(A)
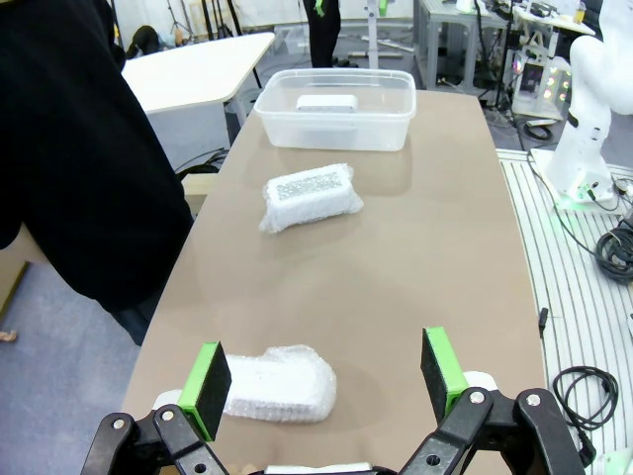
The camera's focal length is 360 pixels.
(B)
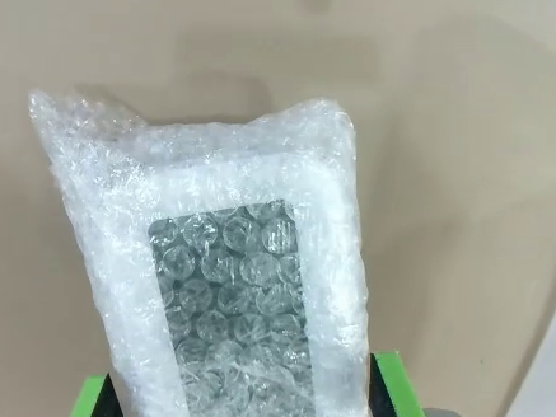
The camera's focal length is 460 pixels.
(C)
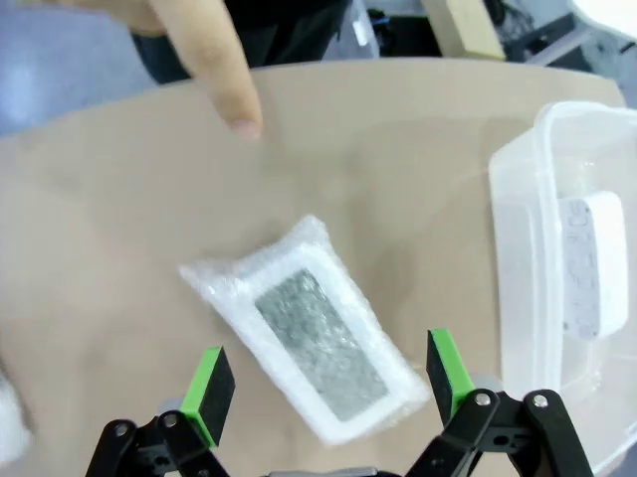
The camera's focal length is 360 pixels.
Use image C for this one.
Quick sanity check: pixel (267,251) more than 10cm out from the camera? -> yep
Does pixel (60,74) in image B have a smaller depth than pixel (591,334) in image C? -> yep
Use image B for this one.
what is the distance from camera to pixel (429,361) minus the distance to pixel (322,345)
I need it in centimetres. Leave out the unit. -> 7.5
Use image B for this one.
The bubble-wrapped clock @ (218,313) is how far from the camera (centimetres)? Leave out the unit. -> 12.6
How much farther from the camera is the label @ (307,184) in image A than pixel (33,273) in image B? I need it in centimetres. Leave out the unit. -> 44.2
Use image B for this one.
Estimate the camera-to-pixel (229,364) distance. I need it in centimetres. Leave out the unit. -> 12.9
